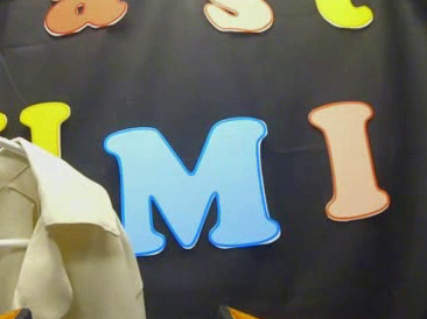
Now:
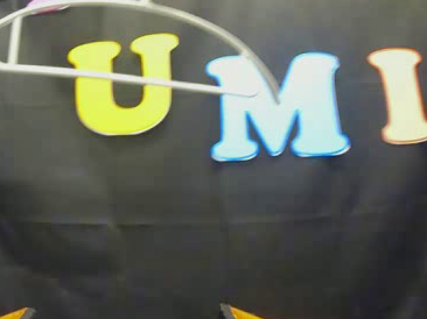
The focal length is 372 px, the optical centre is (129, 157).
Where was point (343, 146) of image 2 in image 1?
[272, 232]
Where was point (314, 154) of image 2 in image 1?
[236, 244]
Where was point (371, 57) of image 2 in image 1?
[312, 115]
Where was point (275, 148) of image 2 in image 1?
[188, 240]
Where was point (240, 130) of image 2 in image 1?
[144, 221]
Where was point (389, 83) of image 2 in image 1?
[333, 146]
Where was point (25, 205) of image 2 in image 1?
out of view
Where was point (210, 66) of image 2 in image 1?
[109, 141]
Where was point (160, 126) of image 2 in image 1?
hidden
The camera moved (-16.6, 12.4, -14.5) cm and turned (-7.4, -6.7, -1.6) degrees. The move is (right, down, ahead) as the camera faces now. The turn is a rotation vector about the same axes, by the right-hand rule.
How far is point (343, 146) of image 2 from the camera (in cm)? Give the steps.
Match in image 1: (272, 232)
Lens distortion: too large to triangulate
Estimated depth ~ 83.0 cm
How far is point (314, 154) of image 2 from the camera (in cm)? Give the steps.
Match in image 1: (236, 244)
Lens distortion: too large to triangulate
Estimated depth ~ 85.1 cm
